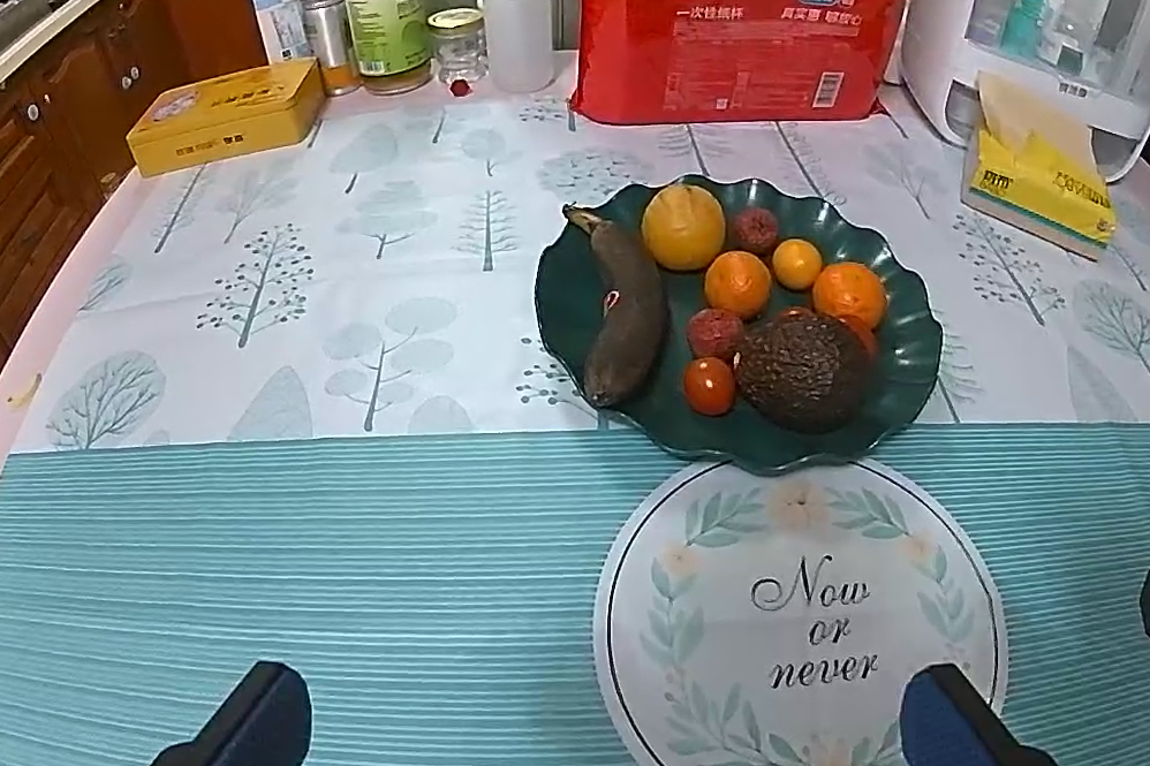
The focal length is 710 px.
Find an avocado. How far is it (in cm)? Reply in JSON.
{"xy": [802, 372], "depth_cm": 32.9}
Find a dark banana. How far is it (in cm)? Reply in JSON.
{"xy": [626, 312], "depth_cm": 37.2}
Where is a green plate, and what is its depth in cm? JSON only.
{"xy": [908, 369], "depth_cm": 37.6}
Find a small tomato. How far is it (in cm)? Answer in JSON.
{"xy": [709, 386], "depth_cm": 35.9}
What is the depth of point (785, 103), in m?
0.55
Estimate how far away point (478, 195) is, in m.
0.49
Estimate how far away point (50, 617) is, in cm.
30.1
